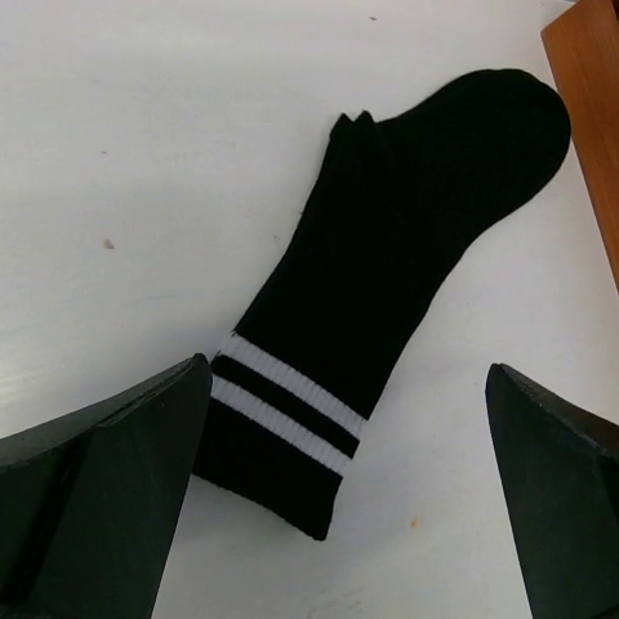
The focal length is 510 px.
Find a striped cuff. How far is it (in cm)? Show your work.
Position in the image: (279, 445)
Opposite edges: (243, 495), (307, 378)
Size in the image = √((307 − 243)² + (495 − 378)²) = 133 px
True size ≈ 5.3 cm
Distance from the camera = focal length × true size / size in the image = 510 × 5.3 / 133 = 20.3 cm
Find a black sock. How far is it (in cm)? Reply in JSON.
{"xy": [413, 183], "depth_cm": 26.4}
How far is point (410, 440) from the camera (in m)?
0.24
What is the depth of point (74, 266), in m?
0.18
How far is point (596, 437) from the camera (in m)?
0.09
